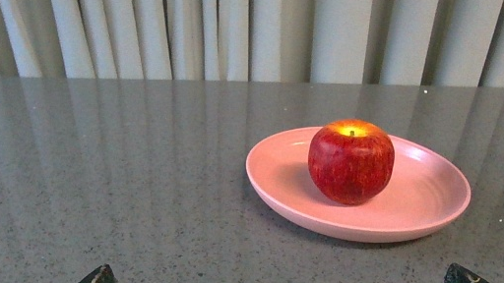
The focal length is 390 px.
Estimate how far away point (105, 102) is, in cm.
60.4
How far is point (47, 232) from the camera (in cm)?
31.3
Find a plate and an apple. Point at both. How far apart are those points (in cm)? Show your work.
Plate: pixel (425, 196), depth ≈ 35.5 cm
Apple: pixel (350, 151), depth ≈ 30.8 cm
Offset in the image plane ≈ 8.9 cm
Depth offset = 35.5 − 30.8 = 4.7 cm
Total distance = √(offset in the image plane² + depth offset²) = √(8.9² + 4.7²) = 10.1 cm
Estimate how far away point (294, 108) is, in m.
0.602
